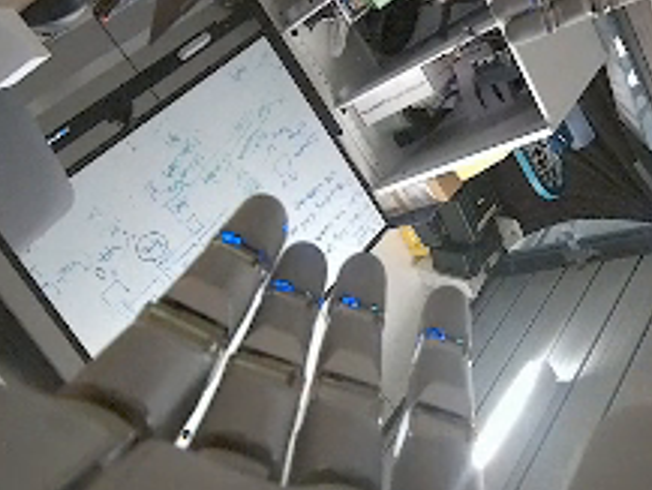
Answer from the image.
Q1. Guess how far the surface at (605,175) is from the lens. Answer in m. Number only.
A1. 2.00

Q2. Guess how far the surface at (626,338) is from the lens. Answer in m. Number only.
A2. 2.03

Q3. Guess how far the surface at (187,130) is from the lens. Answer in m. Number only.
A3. 1.96

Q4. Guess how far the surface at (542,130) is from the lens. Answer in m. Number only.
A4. 1.73

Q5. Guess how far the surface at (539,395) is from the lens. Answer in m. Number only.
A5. 2.12

